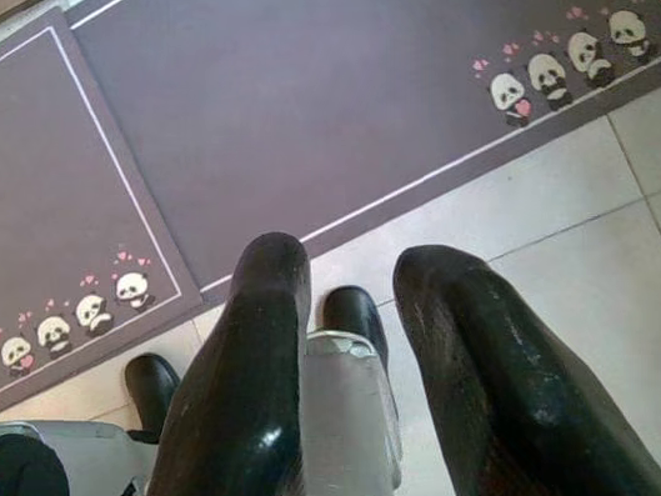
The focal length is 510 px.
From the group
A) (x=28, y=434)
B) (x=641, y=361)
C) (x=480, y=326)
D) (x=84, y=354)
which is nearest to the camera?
(x=480, y=326)

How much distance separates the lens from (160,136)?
651 mm

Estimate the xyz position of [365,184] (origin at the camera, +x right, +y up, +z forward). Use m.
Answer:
(0.042, 0.078, 0.630)

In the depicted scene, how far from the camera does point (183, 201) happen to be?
645 mm

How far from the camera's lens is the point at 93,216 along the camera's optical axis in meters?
0.65

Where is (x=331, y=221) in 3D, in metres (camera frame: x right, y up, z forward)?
(0.001, 0.032, 0.631)

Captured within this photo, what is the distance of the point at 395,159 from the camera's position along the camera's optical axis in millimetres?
627

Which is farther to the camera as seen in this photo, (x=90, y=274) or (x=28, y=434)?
(x=90, y=274)

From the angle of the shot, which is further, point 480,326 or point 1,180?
point 1,180

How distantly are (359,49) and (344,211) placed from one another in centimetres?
20.2

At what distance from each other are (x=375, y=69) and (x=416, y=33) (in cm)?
6.5

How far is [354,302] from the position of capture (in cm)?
63.0

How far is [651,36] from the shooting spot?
1.971 feet

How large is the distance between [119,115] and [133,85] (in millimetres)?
43

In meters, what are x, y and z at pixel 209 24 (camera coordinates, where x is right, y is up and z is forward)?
(-0.157, 0.290, 0.650)

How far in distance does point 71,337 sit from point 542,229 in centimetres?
61.0

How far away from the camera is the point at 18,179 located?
661 millimetres

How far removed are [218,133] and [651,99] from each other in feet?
1.68

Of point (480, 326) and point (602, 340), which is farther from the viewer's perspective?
point (602, 340)

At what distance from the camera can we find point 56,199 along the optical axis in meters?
0.66

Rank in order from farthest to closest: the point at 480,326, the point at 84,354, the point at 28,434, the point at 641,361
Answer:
the point at 84,354 > the point at 641,361 > the point at 28,434 > the point at 480,326

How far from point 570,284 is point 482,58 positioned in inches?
11.29

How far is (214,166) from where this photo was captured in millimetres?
644
